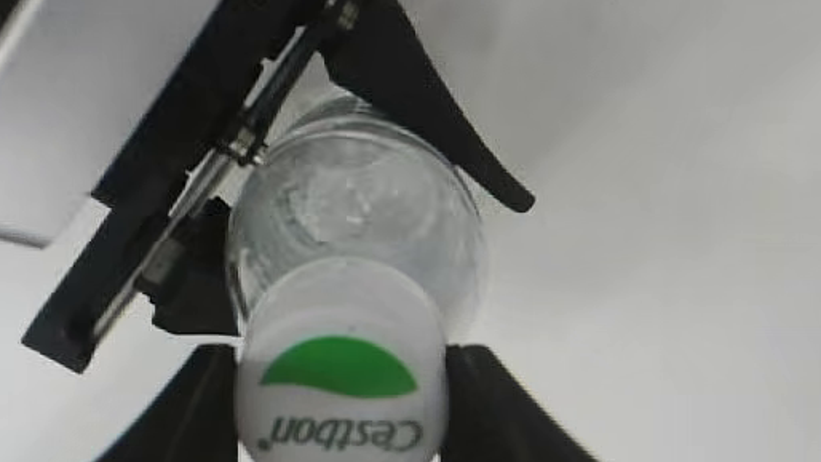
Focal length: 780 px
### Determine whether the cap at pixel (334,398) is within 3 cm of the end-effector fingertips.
Yep.

